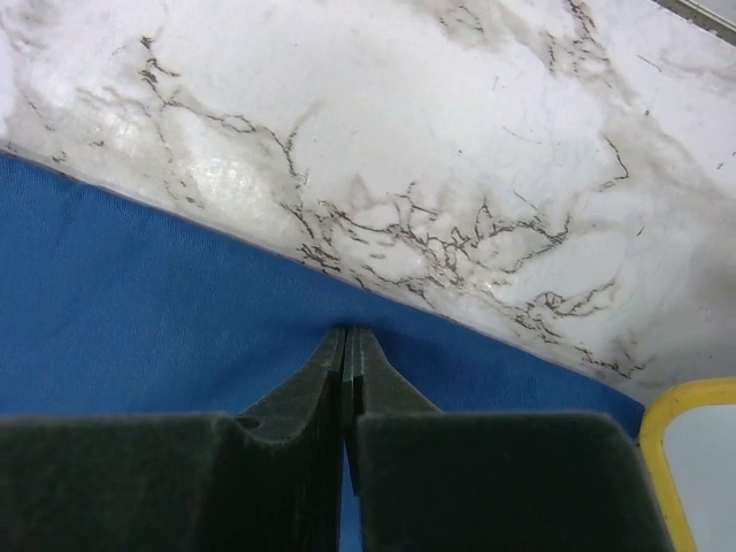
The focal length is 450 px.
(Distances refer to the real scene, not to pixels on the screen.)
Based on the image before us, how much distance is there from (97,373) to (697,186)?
207 millimetres

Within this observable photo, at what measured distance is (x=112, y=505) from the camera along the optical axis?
0.099 feet

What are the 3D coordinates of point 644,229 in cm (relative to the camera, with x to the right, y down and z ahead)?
(9.1, -1.6, 14.8)

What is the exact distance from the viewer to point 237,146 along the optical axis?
0.466 feet

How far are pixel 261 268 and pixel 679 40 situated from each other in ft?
0.487

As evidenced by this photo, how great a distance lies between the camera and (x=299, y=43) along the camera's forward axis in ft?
0.450

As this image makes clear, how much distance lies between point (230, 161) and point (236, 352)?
0.203 ft

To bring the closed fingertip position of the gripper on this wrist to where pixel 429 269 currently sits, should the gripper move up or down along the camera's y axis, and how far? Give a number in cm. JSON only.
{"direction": "up", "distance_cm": 2.1}

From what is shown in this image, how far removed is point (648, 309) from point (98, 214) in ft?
0.603

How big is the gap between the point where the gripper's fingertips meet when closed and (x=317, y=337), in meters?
0.011

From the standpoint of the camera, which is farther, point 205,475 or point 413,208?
point 413,208

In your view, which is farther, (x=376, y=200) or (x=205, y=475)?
(x=376, y=200)

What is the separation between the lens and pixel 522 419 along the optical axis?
3.4 cm

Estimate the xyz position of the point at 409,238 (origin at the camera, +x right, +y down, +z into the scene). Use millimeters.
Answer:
(13, -13, 148)

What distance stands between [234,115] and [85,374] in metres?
0.099

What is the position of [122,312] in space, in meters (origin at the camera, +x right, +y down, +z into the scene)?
(-0.081, 0.011, 0.147)

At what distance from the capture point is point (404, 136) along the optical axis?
0.467 ft

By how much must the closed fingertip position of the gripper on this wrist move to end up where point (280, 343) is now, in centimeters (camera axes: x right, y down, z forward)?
(-2.3, 0.3, 0.1)

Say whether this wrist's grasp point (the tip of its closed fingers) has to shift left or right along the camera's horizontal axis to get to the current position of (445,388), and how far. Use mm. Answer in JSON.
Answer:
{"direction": "right", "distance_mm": 32}

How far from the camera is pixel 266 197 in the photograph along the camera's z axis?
14.5 centimetres

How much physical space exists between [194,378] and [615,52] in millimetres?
171

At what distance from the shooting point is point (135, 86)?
0.138m

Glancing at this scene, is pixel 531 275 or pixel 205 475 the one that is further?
pixel 531 275

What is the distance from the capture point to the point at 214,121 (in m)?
0.141

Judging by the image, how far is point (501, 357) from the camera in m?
0.151
